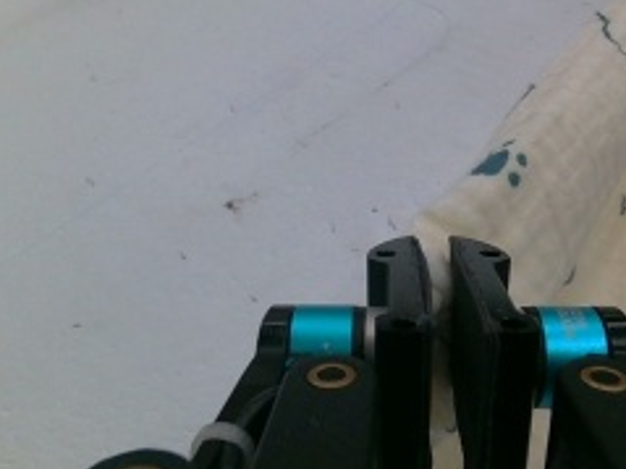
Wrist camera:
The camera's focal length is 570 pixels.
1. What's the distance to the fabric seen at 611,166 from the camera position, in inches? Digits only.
6.1
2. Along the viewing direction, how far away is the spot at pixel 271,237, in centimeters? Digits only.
20.3
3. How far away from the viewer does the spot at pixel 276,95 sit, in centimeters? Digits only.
25.9
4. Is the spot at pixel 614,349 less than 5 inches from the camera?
Yes.
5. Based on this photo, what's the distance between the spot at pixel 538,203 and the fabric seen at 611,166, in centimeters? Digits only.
4.3
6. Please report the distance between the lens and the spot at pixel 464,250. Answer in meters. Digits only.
0.095
